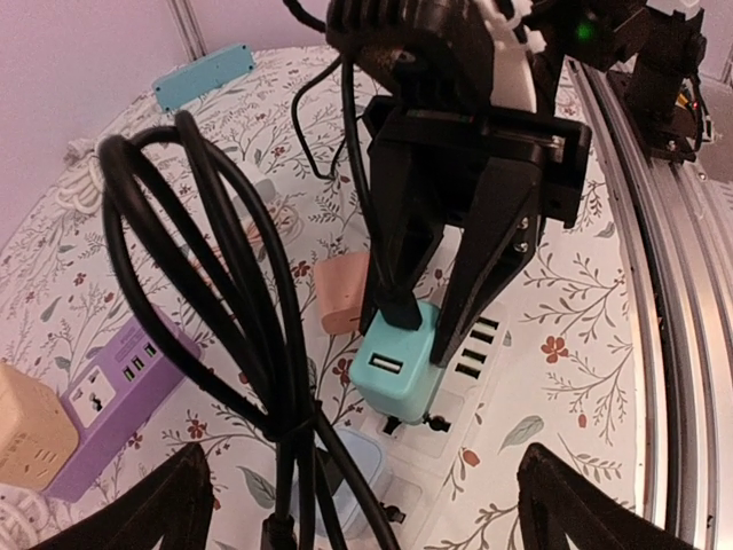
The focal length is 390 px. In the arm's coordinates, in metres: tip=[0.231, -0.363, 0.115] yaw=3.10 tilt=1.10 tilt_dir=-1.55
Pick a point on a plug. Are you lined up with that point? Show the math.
Plug: pixel (395, 369)
Spot straight below the gripper: (390, 500)
Offset right in the image ≈ 0.008 m
Offset up in the image ≈ 0.039 m
Image right, in the arm's axes = (cos(yaw), sin(yaw)) = (cos(3.10), sin(3.10)) = (-0.999, 0.042)
Image up, in the arm's axes = (-sin(yaw), cos(yaw)) = (-0.042, -0.999)
Move = offset right · image right + offset up · image up = 0.008 · (-0.999, 0.042) + 0.039 · (-0.042, -0.999) = (-0.010, -0.039) m
New position = tip + move = (0.231, -0.363) + (-0.010, -0.039) = (0.221, -0.402) m
Length of the move = √((-0.010)² + (-0.039)²) = 0.040 m
Lined up (within 0.02 m)? 0.040 ≥ 0.02, so no
